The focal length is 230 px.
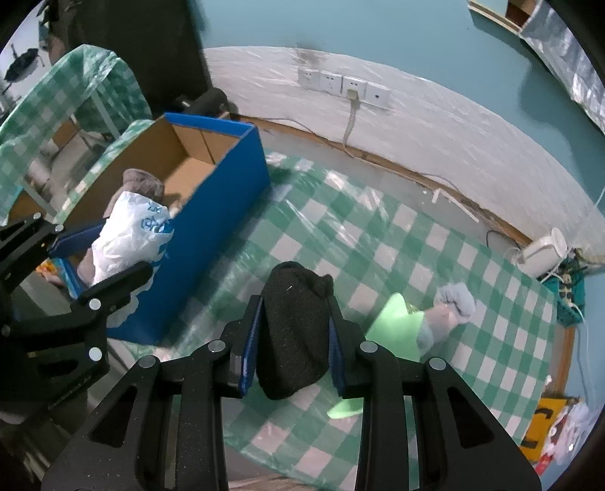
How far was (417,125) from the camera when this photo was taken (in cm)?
62.7

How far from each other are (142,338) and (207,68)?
3.739ft

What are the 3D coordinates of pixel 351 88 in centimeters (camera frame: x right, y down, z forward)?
(20.1, -53.0, 64.6)

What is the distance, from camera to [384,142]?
766 millimetres

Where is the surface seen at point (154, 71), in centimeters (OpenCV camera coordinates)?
(-55.7, -69.9, 61.6)

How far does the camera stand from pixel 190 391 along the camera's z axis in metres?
0.051

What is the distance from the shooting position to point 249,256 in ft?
0.954

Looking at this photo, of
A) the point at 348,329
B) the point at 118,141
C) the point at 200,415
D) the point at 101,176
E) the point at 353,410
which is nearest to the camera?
the point at 200,415

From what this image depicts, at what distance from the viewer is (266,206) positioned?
12.92 inches

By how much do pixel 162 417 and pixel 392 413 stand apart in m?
0.066

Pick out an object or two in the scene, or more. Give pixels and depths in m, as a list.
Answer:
- blue cardboard box (227, 159): 0.246 m
- rolled black sock (295, 332): 0.094 m
- bench (378, 234): 0.310 m

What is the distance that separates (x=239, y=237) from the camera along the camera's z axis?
312mm

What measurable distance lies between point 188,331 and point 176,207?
212mm

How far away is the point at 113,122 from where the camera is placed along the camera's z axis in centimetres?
50.7

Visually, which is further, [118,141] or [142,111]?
[142,111]

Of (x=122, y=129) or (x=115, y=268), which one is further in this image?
(x=122, y=129)

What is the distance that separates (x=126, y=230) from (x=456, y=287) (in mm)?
333

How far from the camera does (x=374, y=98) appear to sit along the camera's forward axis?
0.634 m
